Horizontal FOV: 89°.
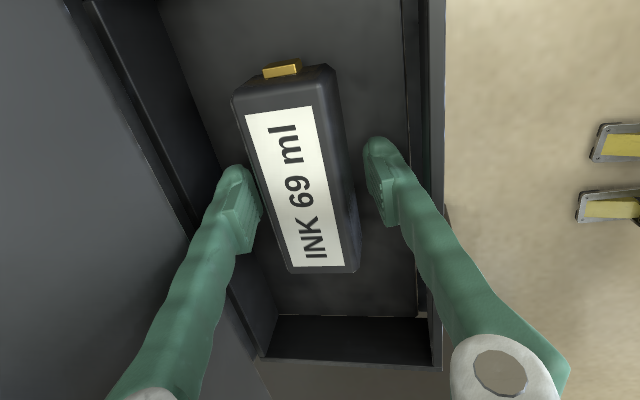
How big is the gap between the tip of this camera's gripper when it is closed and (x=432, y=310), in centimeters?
10.0

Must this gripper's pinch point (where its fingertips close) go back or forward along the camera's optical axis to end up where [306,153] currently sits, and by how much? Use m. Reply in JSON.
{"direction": "back", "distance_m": 0.031}

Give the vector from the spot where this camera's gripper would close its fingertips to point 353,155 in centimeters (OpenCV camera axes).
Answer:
(2.4, -1.4, 0.3)

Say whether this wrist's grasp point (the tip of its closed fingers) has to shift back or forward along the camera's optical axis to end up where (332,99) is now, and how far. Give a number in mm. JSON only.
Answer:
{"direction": "back", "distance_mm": 36}

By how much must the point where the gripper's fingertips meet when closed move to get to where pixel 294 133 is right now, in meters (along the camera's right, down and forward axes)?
(-0.006, -0.018, -0.035)

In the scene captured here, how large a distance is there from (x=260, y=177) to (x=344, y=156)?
0.139ft

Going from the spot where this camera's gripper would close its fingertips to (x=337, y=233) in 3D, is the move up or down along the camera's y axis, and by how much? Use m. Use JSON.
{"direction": "down", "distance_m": 0.028}

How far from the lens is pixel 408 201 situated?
0.404 ft

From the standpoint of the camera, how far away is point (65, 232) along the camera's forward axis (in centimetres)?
9.2

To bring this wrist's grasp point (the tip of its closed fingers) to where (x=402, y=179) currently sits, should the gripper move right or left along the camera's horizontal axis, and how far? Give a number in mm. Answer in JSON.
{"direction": "right", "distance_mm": 40}

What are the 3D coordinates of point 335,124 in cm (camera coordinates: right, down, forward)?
(0.7, -3.3, 14.3)

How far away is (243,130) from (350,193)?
0.206 feet

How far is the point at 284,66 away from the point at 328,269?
108mm

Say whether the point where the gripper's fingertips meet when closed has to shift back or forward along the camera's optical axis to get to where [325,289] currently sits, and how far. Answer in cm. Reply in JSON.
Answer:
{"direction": "forward", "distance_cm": 6.9}

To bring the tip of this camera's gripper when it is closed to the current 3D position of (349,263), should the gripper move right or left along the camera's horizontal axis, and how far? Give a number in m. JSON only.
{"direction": "right", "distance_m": 0.021}

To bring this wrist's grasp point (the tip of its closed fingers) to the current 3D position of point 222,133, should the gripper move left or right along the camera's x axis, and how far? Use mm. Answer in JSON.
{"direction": "left", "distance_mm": 51}

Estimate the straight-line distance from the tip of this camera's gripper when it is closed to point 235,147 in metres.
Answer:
0.050

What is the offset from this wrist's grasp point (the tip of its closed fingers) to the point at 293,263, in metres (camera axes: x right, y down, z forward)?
(-0.010, 0.047, 0.010)

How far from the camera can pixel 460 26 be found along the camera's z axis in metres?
0.782

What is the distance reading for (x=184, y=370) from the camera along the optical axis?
0.090 m
